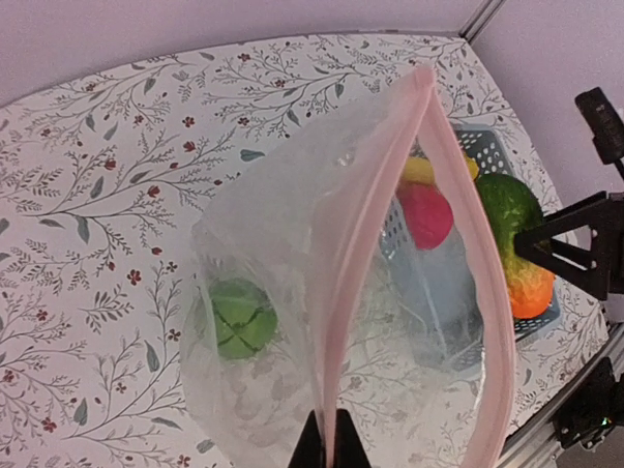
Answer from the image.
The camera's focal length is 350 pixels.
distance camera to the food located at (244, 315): 14 in.
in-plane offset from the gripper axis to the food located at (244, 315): Left by 4 in and down by 5 in.
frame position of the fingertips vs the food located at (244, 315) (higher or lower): Lower.
